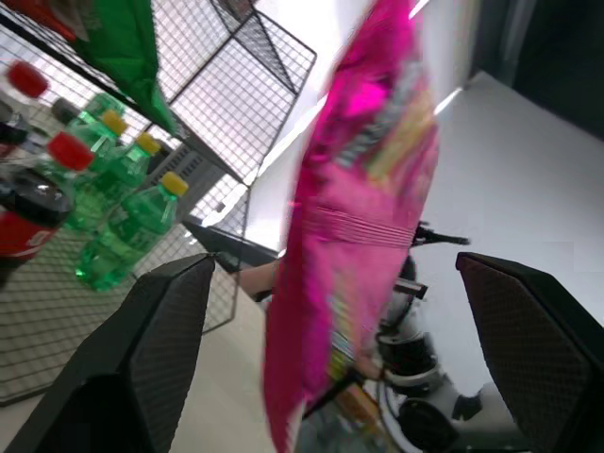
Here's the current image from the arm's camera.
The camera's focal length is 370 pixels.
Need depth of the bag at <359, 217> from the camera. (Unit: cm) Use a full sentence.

Measured from the camera, the bag at <359, 217> is 12.9 cm away.

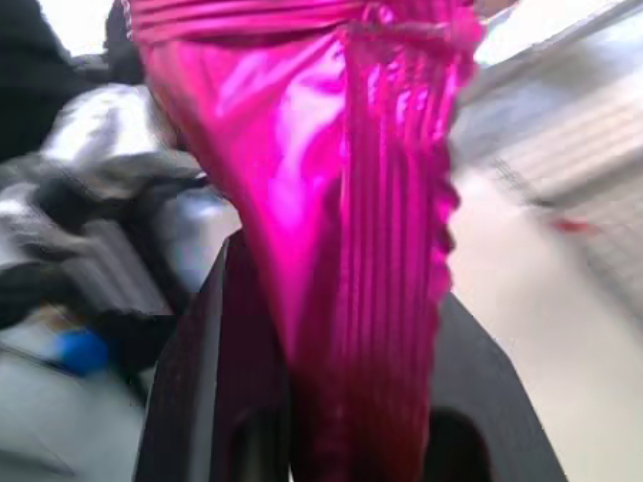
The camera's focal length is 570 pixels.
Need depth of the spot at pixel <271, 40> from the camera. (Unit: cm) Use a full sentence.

Measured from the camera, the spot at pixel <271, 40> is 6.3 cm away.

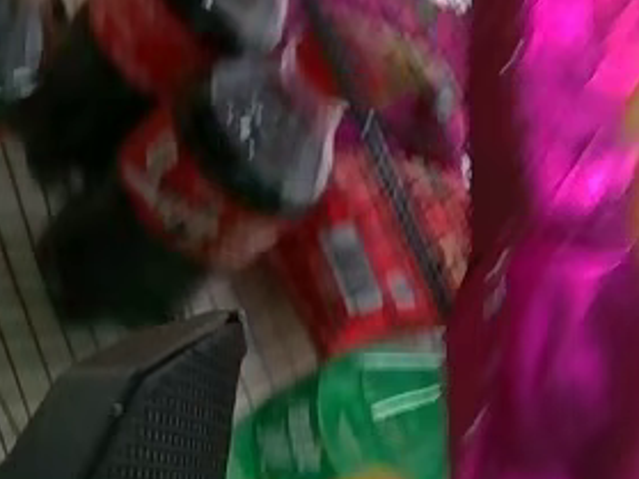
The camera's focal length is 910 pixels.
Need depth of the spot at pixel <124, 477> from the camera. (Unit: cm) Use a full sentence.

Measured from the camera, the spot at pixel <124, 477> is 7.2 cm away.

